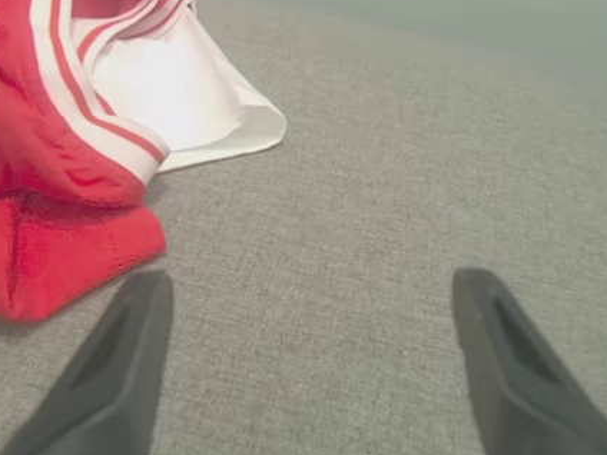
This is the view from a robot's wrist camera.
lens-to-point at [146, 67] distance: 30 centimeters
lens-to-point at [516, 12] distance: 68 centimeters
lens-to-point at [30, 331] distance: 20 centimeters
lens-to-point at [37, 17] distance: 26 centimeters
